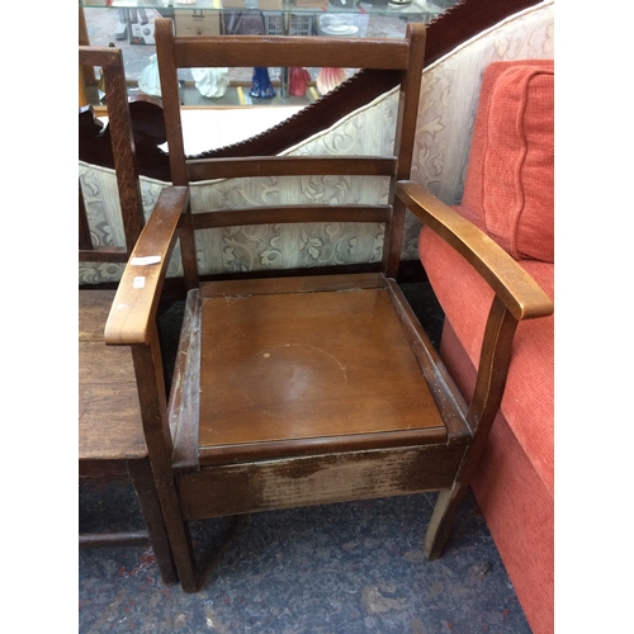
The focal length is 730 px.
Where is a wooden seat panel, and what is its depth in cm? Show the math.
Location: (308, 372)
Endpoints: (202, 364), (425, 382)
Size in the image = √((425 − 202)² + (382 − 364)²) = 224 px
Real size ≈ 43.2 cm
Distance from the camera = focal length × real size / size in the image = 730 × 43.2 / 224 = 140.8 cm
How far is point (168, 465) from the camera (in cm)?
126.3
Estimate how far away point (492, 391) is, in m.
1.291
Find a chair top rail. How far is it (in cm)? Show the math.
Location: (291, 52)
Endpoints: (174, 50), (407, 52)
Size in the image = √((407 − 174)² + (52 − 50)²) = 233 px
Real size ≈ 45.0 cm
Distance from the camera = focal length × real size / size in the image = 730 × 45.0 / 233 = 141.0 cm
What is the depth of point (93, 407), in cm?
133.5
